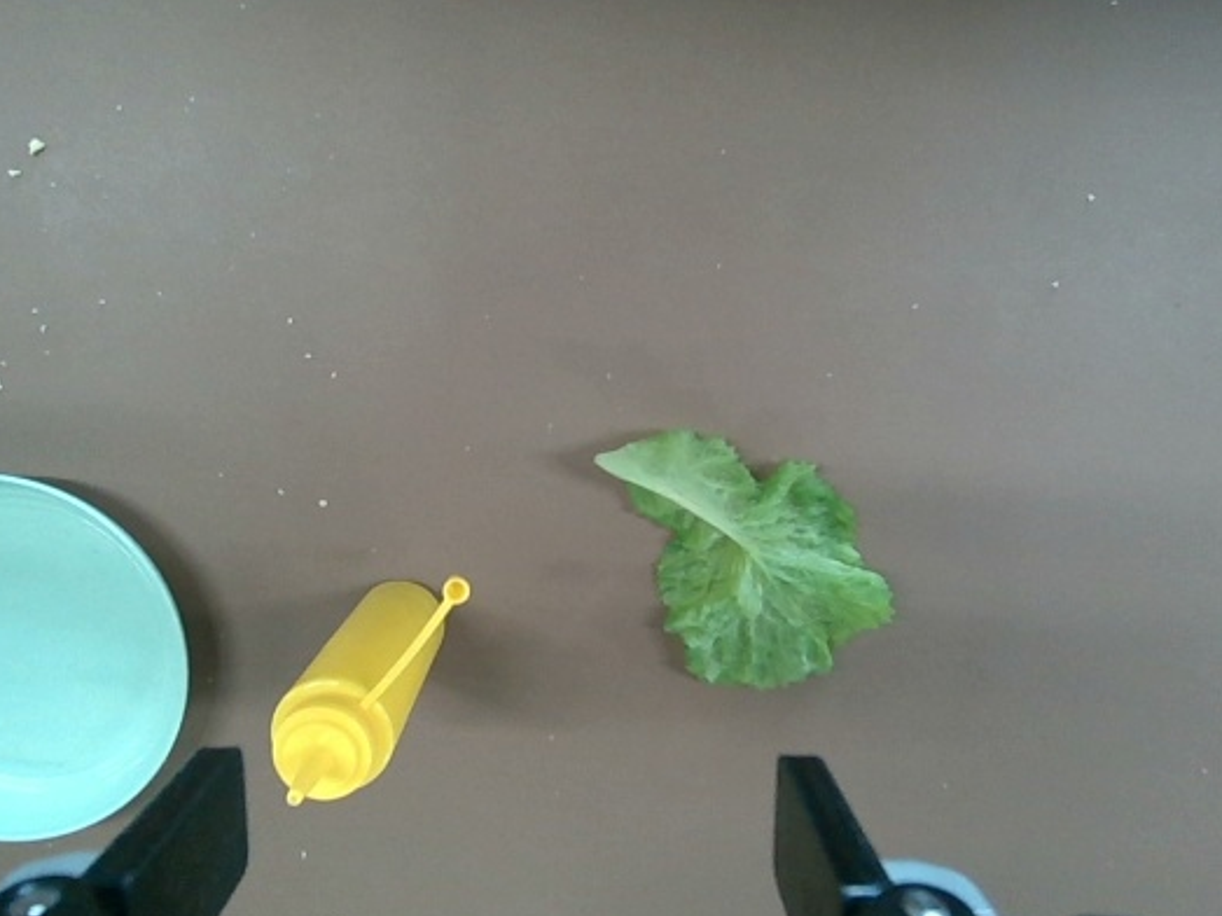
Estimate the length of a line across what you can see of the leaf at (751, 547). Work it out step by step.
Physical size ≈ 14.0 cm
Edges: (704, 435), (807, 676)
Size in the image = √((807 - 704)² + (676 - 435)²) = 262 px
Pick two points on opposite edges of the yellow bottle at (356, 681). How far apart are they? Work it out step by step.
Physical size ≈ 4.4 cm
Edges: (313, 660), (410, 707)
Size in the image = √((410 - 313)² + (707 - 660)²) = 108 px
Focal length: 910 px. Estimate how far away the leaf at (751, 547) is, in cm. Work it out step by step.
Distance = focal length · physical size / size in the image = 910 · 14.0 / 262 = 48.6 cm
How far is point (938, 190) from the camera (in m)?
0.45
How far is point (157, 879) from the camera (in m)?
0.12
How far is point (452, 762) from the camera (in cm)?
49.6
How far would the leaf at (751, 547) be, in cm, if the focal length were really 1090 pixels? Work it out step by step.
Distance = focal length · physical size / size in the image = 1090 · 14.0 / 262 = 58.2 cm
